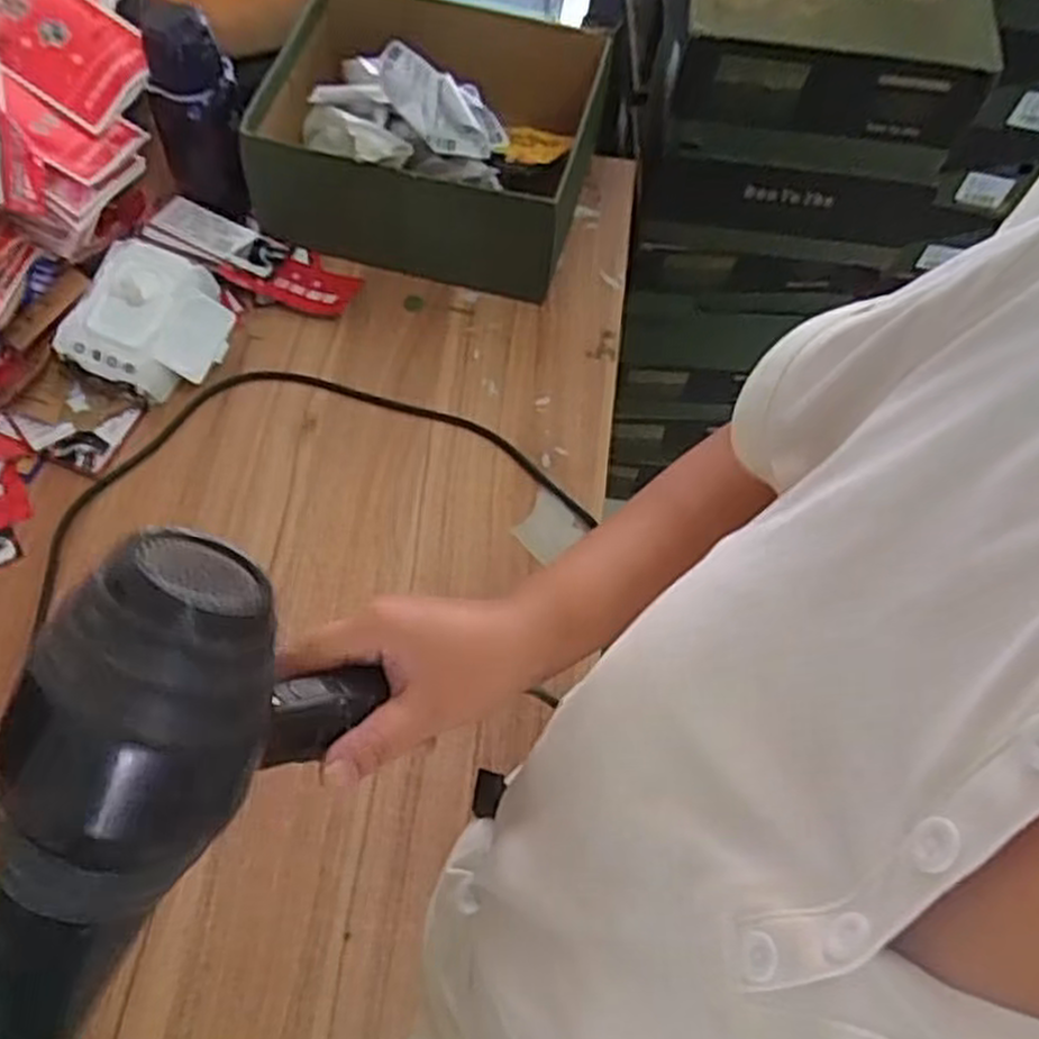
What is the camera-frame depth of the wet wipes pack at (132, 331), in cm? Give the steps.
Edges: (83, 293), (222, 362)
True size across the view ≈ 15.1 cm
Apparent size = √((222 − 83)² + (362 − 293)²) = 155 px
Focal length ≈ 860 px
Depth = focal length × true size ÷ apparent size = 860 × 15.1 ÷ 155 = 83.8 cm
